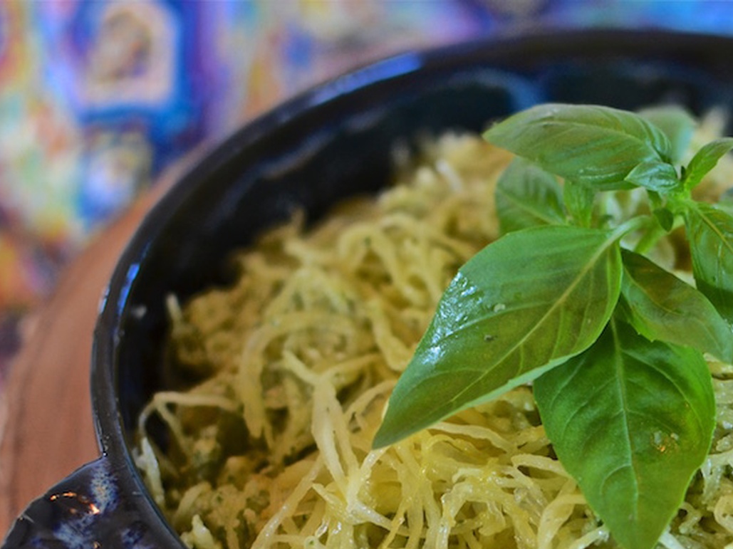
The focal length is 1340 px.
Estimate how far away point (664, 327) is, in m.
0.236
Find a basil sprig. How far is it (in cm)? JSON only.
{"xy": [625, 300], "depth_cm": 25.0}
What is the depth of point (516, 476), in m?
0.246
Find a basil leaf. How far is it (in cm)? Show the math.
Position in the image: (507, 323)
Edge pixels: (375, 434), (615, 234)
Apparent size = √((615 - 375)² + (434 - 234)²) = 312 px
True size ≈ 5.7 cm
Distance = focal length · true size / apparent size = 1340 · 5.7 / 312 = 24.5 cm
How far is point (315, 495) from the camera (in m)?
0.259
